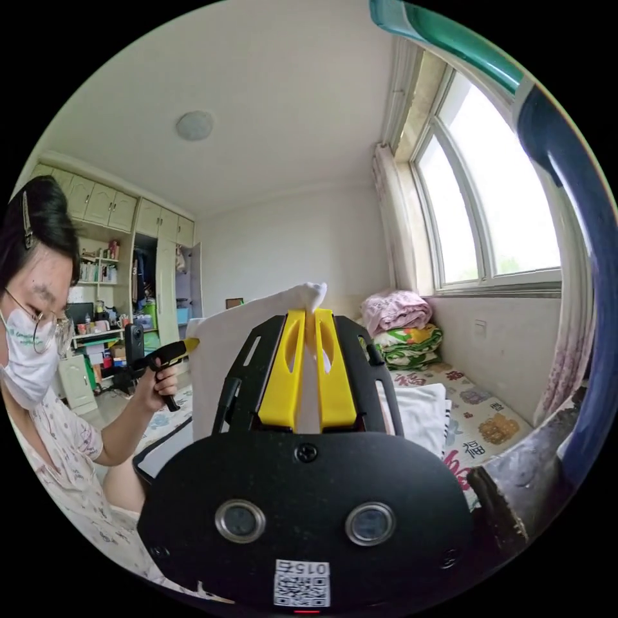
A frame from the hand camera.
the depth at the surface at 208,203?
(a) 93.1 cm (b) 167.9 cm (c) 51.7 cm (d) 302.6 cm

d

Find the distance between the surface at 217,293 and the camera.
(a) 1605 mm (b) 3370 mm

b

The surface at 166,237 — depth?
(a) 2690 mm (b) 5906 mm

a

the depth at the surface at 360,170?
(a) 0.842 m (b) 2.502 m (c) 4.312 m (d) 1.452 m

b

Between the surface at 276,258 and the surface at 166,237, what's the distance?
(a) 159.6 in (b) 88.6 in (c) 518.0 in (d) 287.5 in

b

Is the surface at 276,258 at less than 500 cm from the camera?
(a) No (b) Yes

b

